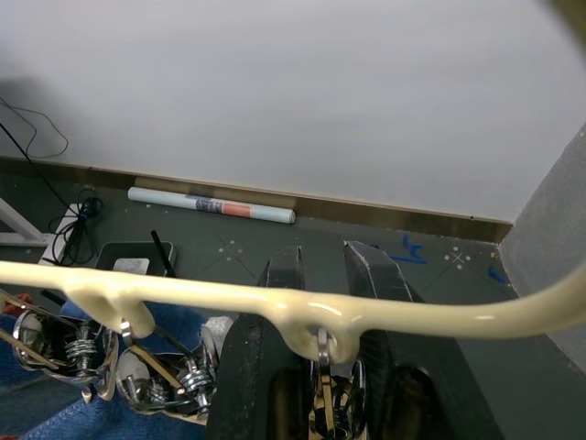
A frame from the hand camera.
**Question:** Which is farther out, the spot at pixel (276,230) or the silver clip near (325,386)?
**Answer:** the spot at pixel (276,230)

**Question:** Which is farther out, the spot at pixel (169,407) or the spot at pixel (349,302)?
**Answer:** the spot at pixel (169,407)

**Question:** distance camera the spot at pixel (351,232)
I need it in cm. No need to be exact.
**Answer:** roughly 114 cm

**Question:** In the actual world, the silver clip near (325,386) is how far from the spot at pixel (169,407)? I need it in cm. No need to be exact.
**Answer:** roughly 4 cm

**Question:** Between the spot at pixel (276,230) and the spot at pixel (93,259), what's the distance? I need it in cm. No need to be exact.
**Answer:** roughly 58 cm

